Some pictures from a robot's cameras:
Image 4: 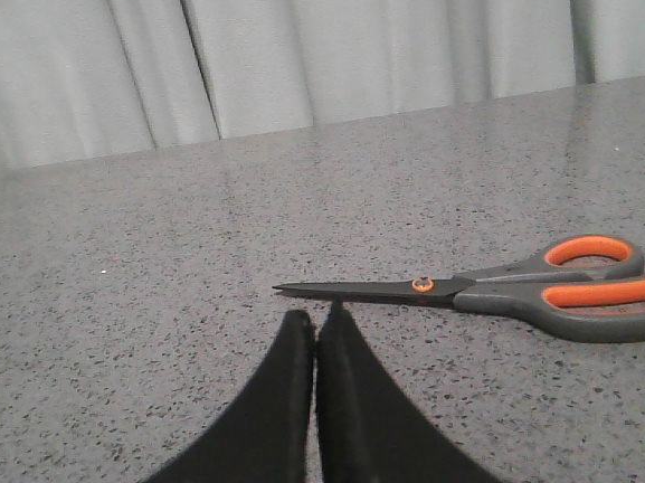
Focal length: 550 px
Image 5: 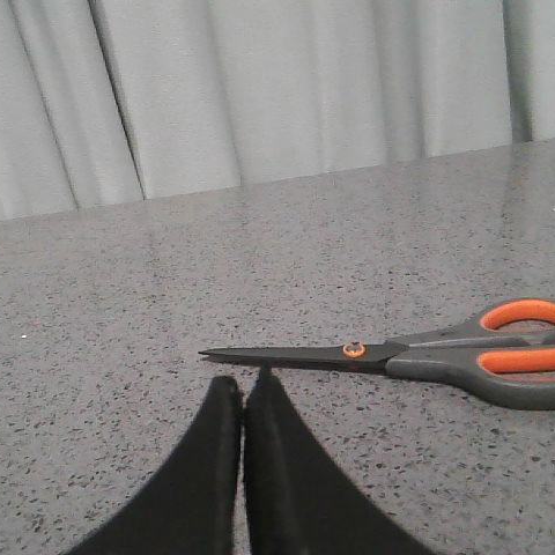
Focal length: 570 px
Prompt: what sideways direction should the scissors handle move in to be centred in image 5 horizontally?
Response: left

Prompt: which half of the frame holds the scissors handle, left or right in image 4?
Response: right

